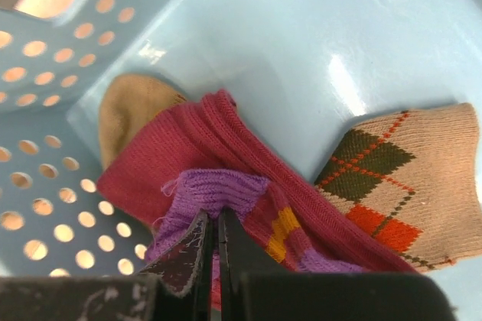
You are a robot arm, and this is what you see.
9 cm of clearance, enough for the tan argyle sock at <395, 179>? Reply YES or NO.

YES

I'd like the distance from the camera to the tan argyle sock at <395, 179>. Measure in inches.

about 5.8 in

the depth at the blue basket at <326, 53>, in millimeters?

about 154 mm

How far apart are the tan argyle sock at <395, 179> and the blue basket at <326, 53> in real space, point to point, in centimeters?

about 6.6 cm

